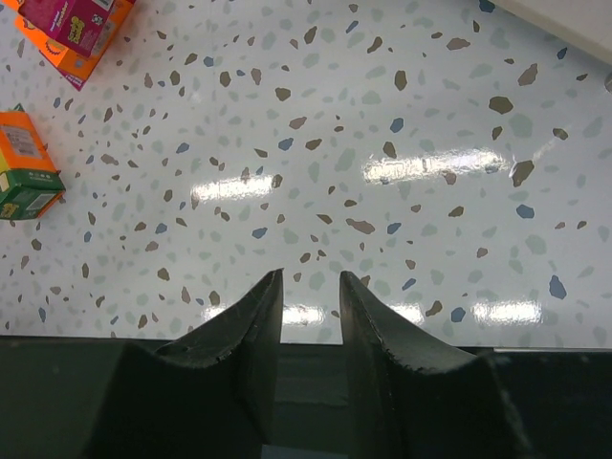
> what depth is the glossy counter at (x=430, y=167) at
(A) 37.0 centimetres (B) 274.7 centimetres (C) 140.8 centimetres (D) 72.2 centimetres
A
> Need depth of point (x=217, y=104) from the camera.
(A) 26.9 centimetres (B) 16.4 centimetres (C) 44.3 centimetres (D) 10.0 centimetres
C
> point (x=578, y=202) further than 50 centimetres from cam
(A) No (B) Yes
A
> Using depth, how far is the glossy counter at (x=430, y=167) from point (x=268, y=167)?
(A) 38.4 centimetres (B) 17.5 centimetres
B
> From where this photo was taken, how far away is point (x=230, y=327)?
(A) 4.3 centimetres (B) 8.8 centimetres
B
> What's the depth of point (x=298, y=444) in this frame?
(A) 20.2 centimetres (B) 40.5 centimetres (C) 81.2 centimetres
B
